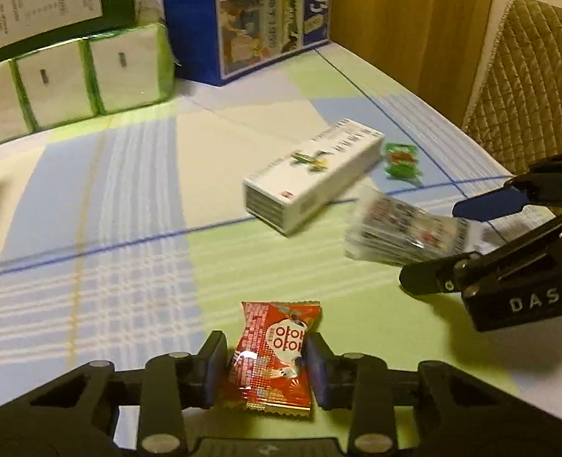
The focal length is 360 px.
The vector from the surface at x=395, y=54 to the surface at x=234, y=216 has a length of 64.7 centimeters.
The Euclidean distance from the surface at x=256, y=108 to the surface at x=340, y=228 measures 19.3 centimeters.
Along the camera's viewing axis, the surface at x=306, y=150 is 26.1 centimeters out.
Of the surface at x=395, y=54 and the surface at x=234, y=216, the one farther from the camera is the surface at x=395, y=54.
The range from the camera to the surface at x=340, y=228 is 24.3 centimeters.
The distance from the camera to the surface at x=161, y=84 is 37.0 centimeters.
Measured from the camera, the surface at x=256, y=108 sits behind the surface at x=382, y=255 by 15.3 centimeters.
